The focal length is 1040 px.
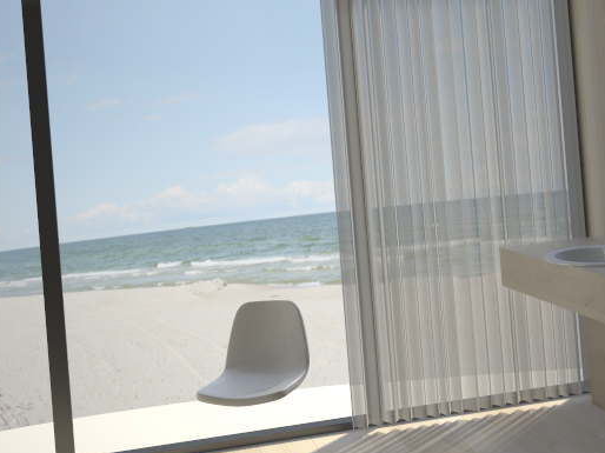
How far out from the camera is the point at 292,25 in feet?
48.4

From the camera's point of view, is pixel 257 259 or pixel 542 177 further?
pixel 257 259

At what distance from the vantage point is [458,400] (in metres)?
4.83

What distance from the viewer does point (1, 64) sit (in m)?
14.2

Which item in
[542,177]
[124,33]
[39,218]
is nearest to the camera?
[39,218]

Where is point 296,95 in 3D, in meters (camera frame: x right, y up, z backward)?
(-0.10, 1.87, -14.85)

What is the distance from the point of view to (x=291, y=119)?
1488cm

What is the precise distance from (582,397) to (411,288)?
3.38 ft

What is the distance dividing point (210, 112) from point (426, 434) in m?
10.6

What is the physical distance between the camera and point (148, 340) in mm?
14981

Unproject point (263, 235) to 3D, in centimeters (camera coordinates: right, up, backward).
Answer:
(-55, -12, -1501)

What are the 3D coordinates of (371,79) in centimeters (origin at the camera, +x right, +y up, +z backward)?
(31, 66, -467)

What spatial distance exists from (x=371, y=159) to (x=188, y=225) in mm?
10433

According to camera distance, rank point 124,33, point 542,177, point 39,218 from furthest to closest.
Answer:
point 124,33, point 542,177, point 39,218

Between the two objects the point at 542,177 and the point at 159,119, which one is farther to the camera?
the point at 159,119

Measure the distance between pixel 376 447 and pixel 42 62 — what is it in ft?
7.13

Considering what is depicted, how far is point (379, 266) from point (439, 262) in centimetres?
30

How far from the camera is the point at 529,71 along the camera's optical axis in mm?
4776

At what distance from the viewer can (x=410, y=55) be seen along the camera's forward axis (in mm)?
4654

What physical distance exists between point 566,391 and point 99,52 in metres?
10.9

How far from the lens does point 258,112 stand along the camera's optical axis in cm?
1485

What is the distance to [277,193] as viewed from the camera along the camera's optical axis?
1497 cm

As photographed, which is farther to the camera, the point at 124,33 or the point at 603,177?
the point at 124,33
